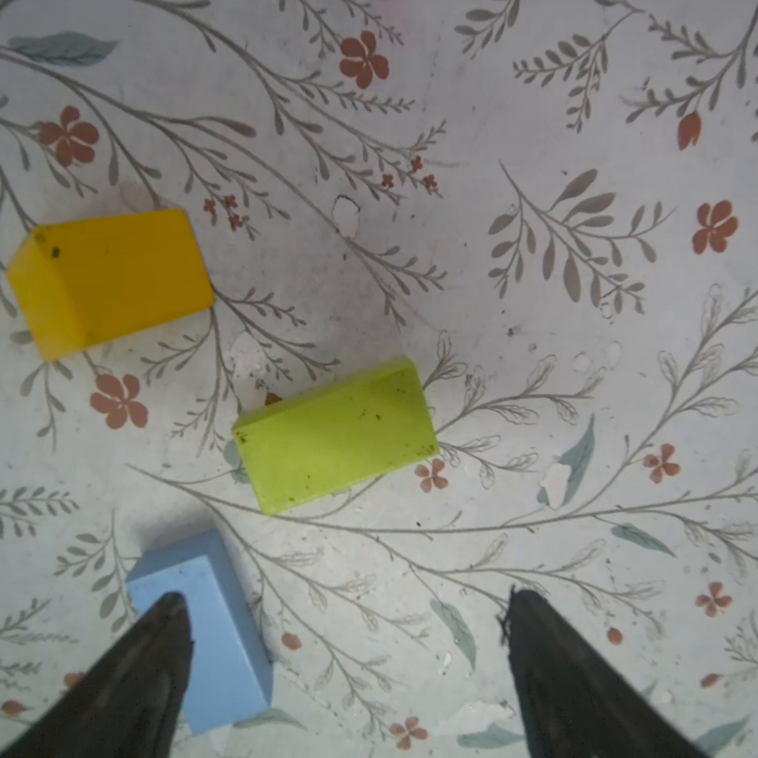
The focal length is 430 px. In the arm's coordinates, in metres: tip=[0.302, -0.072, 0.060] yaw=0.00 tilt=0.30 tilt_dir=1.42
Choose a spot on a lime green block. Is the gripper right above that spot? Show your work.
Lime green block: pixel (328, 438)
Spot straight below the gripper: (343, 493)
Gap right in the picture ≈ -0.005 m
Gap up in the picture ≈ 0.024 m
Picture right, in the arm's axes = (cos(yaw), sin(yaw)) = (cos(0.00), sin(0.00)) = (1.000, 0.000)
Picture up, in the arm's axes = (-sin(yaw), cos(yaw)) = (0.000, 1.000)
Move = gap right * picture right + gap up * picture up = -0.005 * (1.000, 0.000) + 0.024 * (0.000, 1.000) = (-0.005, 0.024) m
Goal = tip + move = (0.302, -0.072) + (-0.005, 0.024) = (0.297, -0.048) m
Length of the move = sqrt((-0.005)^2 + 0.024^2) = 0.025 m
Lined up (within 0.02 m)? 0.025 >= 0.02, so no
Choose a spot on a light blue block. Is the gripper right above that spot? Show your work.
Light blue block: pixel (188, 568)
Spot straight below the gripper: (343, 493)
Gap right in the picture ≈ -0.050 m
Gap up in the picture ≈ -0.016 m
Picture right, in the arm's axes = (cos(yaw), sin(yaw)) = (cos(0.00), sin(0.00)) = (1.000, 0.000)
Picture up, in the arm's axes = (-sin(yaw), cos(yaw)) = (0.000, 1.000)
Move = gap right * picture right + gap up * picture up = -0.050 * (1.000, 0.000) + (-0.016) * (0.000, 1.000) = (-0.050, -0.016) m
Goal = tip + move = (0.302, -0.072) + (-0.050, -0.016) = (0.252, -0.088) m
Length of the move = sqrt((-0.050)^2 + (-0.016)^2) = 0.052 m
Lined up (within 0.02 m)? 0.052 >= 0.02, so no
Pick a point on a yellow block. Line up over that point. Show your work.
Yellow block: pixel (104, 279)
Spot straight below the gripper: (343, 493)
Gap right in the picture ≈ -0.064 m
Gap up in the picture ≈ 0.069 m
Picture right, in the arm's axes = (cos(yaw), sin(yaw)) = (cos(0.00), sin(0.00)) = (1.000, 0.000)
Picture up, in the arm's axes = (-sin(yaw), cos(yaw)) = (0.000, 1.000)
Move = gap right * picture right + gap up * picture up = -0.064 * (1.000, 0.000) + 0.069 * (0.000, 1.000) = (-0.064, 0.069) m
Goal = tip + move = (0.302, -0.072) + (-0.064, 0.069) = (0.238, -0.003) m
Length of the move = sqrt((-0.064)^2 + 0.069^2) = 0.094 m
Already lined up (within 0.02 m)? 0.094 >= 0.02, so no
